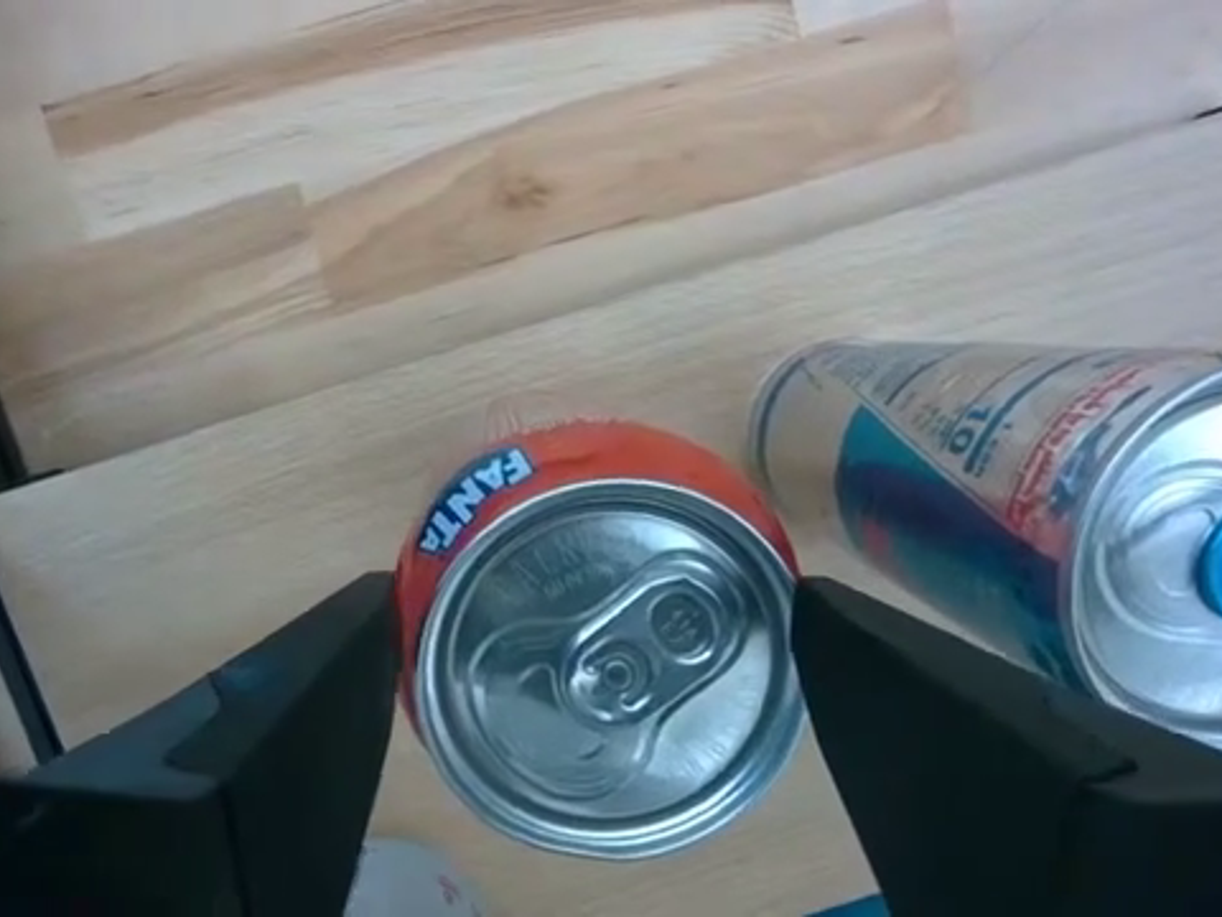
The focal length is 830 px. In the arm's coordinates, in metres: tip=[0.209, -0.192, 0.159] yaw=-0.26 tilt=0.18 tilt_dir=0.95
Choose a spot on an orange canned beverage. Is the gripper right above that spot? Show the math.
Orange canned beverage: at (599, 689)
Going straight down, the gripper lands at: (600, 610)
Gap right in the picture ≈ 0.000 m
Gap up in the picture ≈ -0.011 m
Picture right, in the arm's axes = (cos(yaw), sin(yaw)) = (cos(-0.26), sin(-0.26)) = (0.966, -0.257)
Picture up, in the arm's axes = (-sin(yaw), cos(yaw)) = (0.257, 0.966)
Move = gap right × picture right + gap up × picture up = 0.000 × (0.966, -0.257) + (-0.011) × (0.257, 0.966) = (-0.003, -0.011) m
Goal = tip + move = (0.209, -0.192) + (-0.003, -0.011) = (0.206, -0.203) m
Distance to move = √((-0.003)² + (-0.011)²) = 0.011 m
Lined up (within 0.02 m)? 0.011 < 0.02, so yes
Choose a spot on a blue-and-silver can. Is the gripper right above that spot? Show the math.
Blue-and-silver can: at (1080, 492)
Going straight down, the gripper lands at: (600, 610)
Gap right in the picture ≈ 0.060 m
Gap up in the picture ≈ 0.015 m
Picture right, in the arm's axes = (cos(yaw), sin(yaw)) = (cos(-0.26), sin(-0.26)) = (0.966, -0.257)
Picture up, in the arm's axes = (-sin(yaw), cos(yaw)) = (0.257, 0.966)
Move = gap right × picture right + gap up × picture up = 0.060 × (0.966, -0.257) + 0.015 × (0.257, 0.966) = (0.062, -0.001) m
Goal = tip + move = (0.209, -0.192) + (0.062, -0.001) = (0.271, -0.193) m
Distance to move = √(0.062² + (-0.001)²) = 0.062 m
Lined up (within 0.02 m)? 0.062 ≥ 0.02, so no
